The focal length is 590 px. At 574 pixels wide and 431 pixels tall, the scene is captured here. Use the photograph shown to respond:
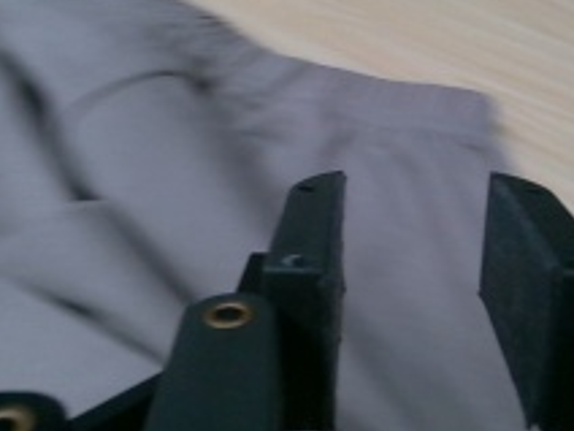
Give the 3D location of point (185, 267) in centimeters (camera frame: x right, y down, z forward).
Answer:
(-3.6, 1.8, 22.1)

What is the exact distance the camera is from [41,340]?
21.6 cm

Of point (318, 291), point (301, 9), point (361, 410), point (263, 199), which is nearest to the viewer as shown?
point (318, 291)

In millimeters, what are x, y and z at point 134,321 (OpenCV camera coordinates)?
(-51, 36, 213)

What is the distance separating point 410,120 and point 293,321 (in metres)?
0.226

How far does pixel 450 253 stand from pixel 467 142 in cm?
6.3

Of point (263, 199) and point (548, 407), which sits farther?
point (263, 199)

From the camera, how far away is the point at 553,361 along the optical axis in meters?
0.071

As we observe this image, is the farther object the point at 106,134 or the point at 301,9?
the point at 301,9

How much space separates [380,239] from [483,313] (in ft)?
0.169

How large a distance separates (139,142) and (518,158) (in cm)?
16.5

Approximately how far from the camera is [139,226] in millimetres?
229

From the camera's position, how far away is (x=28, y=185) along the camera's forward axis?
0.259 m

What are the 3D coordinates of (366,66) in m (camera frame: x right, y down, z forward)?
(0.044, -0.081, 0.313)

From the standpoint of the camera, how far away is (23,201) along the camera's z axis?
0.255 meters

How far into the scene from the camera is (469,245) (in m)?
0.235

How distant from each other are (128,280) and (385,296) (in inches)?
3.70

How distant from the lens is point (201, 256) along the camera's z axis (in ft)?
0.727

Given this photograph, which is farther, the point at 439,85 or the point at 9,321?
the point at 439,85

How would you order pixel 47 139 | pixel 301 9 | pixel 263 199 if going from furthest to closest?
pixel 301 9 → pixel 47 139 → pixel 263 199

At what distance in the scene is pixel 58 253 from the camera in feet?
0.748

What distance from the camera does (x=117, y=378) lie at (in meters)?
0.203

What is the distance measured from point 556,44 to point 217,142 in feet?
0.634
